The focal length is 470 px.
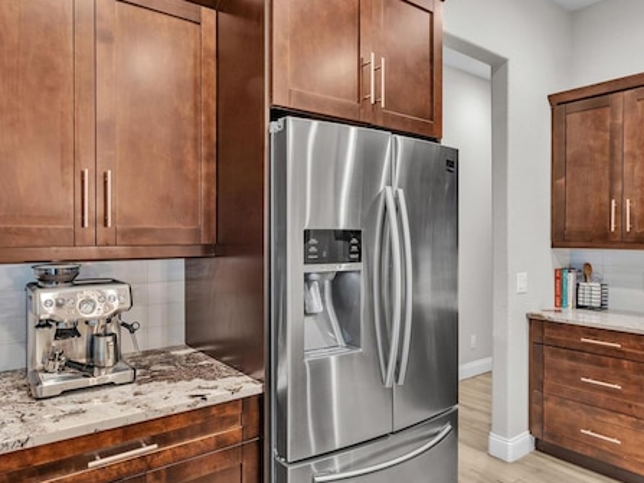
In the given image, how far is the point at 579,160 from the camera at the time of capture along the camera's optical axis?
332cm

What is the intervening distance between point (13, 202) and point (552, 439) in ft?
10.8

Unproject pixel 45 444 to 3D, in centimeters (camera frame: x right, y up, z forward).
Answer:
(-73, -54, 119)

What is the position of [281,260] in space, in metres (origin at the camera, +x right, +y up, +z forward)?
(-0.14, -0.06, 1.56)

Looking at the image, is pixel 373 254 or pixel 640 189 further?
pixel 640 189

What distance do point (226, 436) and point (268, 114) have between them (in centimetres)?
108

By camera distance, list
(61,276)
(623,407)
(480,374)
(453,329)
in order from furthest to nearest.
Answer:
(480,374)
(623,407)
(453,329)
(61,276)

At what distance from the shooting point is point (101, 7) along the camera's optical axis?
60.3 inches

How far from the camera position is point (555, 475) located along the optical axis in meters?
3.01

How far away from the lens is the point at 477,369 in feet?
16.3

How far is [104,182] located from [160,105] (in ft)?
1.19

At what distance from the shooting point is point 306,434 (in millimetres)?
1596

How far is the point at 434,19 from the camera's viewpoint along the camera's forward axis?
215 centimetres

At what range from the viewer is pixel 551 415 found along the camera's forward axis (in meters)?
3.19

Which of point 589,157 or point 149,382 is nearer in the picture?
point 149,382

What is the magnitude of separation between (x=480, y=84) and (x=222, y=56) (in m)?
3.89

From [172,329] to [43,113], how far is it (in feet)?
3.38

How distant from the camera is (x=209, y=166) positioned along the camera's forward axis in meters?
1.83

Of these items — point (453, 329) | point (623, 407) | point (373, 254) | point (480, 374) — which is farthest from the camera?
point (480, 374)

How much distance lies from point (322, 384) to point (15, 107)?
52.6 inches

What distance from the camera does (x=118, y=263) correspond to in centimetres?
186

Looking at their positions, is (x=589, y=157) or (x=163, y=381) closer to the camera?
(x=163, y=381)

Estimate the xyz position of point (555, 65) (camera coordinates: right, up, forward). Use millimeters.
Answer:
(1620, 1236, 3544)
